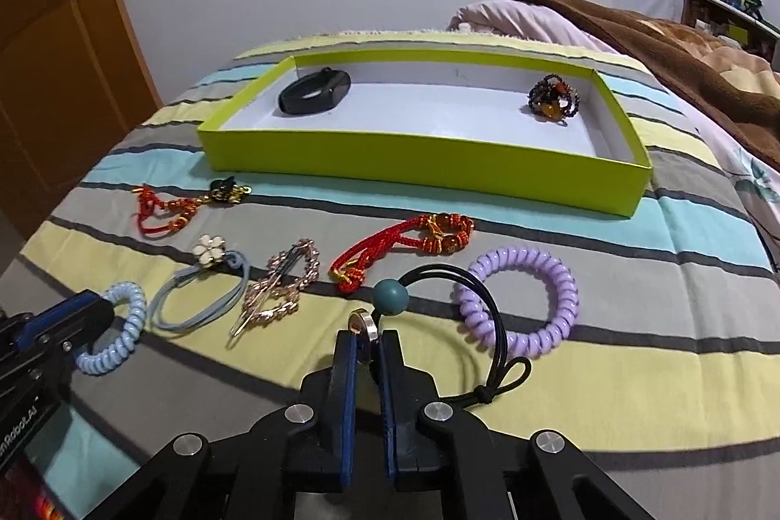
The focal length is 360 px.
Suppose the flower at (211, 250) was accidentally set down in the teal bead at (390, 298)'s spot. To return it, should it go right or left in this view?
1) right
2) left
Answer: 2
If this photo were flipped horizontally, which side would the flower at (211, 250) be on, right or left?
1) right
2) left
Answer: 1
